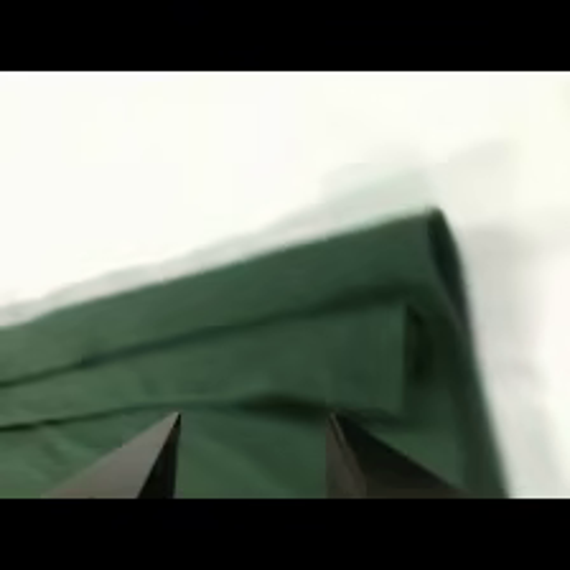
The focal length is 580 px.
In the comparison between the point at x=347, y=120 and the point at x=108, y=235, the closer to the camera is the point at x=347, y=120.
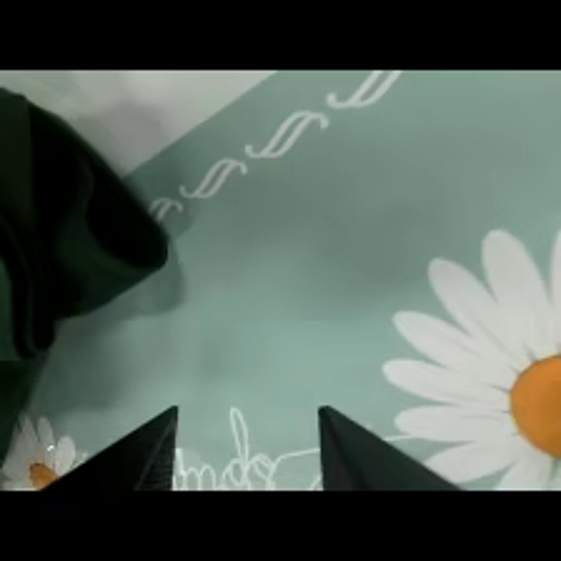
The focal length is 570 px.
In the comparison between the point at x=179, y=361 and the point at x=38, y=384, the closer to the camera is the point at x=179, y=361.
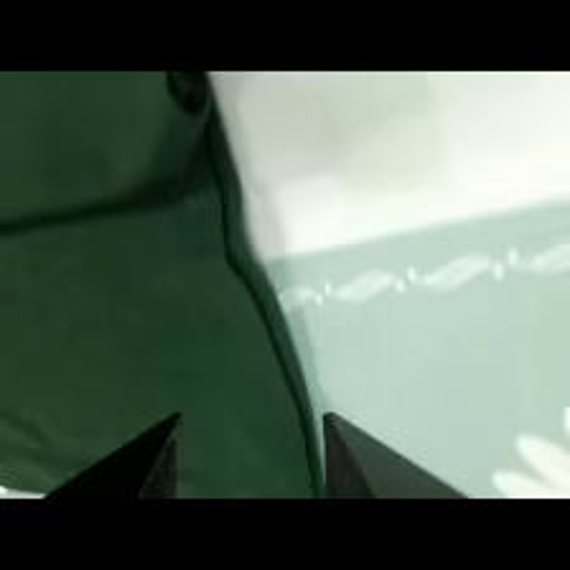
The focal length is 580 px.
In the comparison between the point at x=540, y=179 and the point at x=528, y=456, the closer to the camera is the point at x=540, y=179.
